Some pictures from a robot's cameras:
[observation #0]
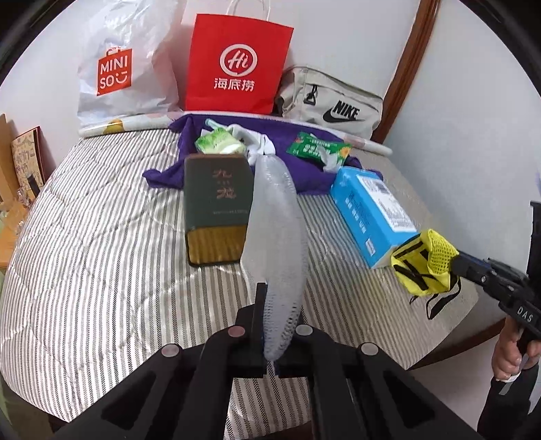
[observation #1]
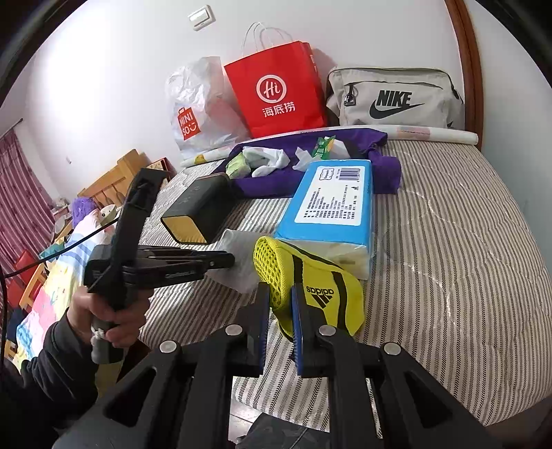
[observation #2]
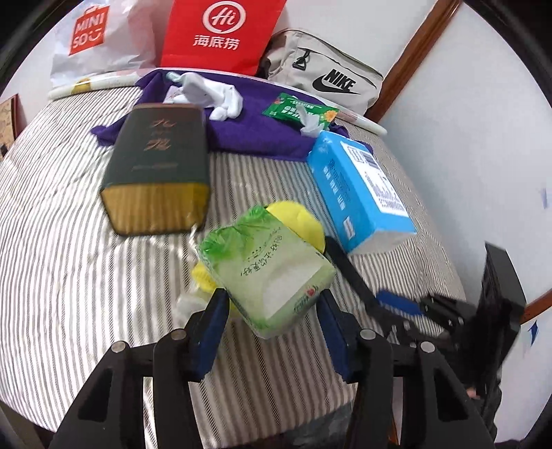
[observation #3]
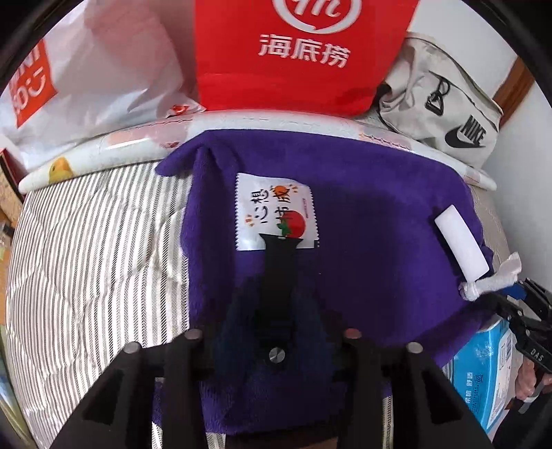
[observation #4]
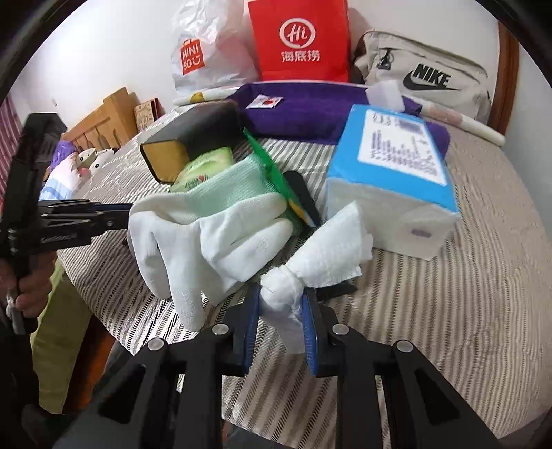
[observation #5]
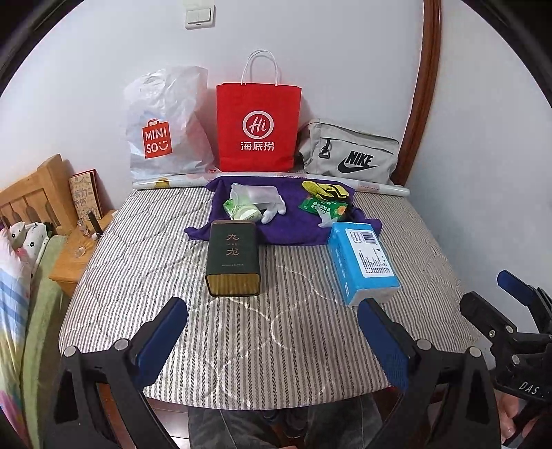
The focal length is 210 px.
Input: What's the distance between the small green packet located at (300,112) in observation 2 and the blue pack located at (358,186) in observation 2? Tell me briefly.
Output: Somewhere around 13.7 cm.
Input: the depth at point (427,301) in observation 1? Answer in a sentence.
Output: That's 16.5 cm.
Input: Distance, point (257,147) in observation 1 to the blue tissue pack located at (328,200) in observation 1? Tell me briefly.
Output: Around 27.6 cm, point to point.
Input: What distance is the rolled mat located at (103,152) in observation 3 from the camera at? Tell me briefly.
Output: Approximately 14.1 cm.
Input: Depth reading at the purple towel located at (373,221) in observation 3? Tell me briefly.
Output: Estimated at 18.3 cm.
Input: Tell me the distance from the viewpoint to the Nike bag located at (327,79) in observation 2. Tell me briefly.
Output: Around 39.5 cm.
